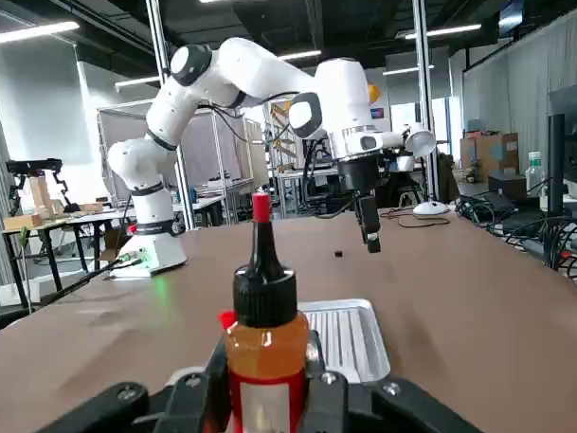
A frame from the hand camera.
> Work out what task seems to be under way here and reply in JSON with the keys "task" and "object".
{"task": "holding or moving an object with a gripper", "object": "small bottle with a black nozzle and red tip"}
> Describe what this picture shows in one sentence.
A gripper holds a small orange bottle with a black nozzle and red tip above a brown table, with a metal tray behind it and a white robot arm across the table in a workshop-like room.
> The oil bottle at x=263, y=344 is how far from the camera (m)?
0.114 metres
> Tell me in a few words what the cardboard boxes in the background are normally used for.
Storing or shipping goods
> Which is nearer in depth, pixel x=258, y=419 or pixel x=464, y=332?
Pixel x=258, y=419
